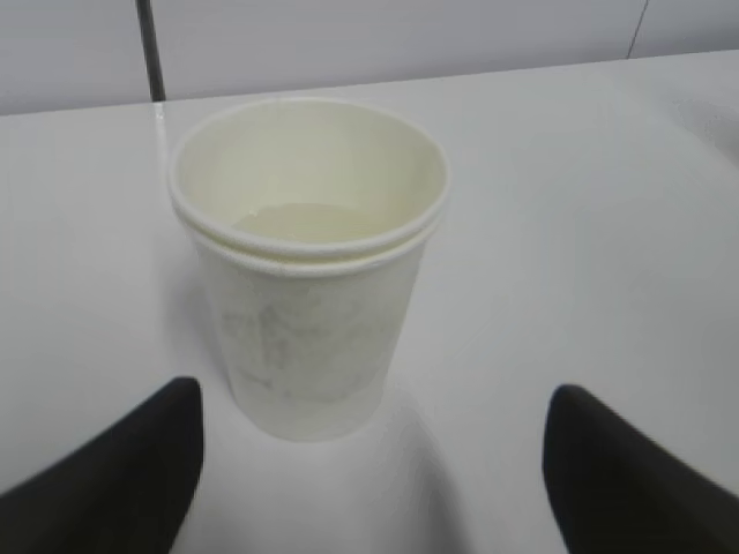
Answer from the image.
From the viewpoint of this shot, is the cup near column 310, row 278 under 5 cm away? No.
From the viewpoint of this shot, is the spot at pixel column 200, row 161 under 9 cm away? No.
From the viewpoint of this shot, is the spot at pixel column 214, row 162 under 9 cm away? No.
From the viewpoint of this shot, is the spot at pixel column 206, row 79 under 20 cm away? No.
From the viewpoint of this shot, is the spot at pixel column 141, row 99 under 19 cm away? No.
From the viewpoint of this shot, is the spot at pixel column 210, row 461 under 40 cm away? Yes.
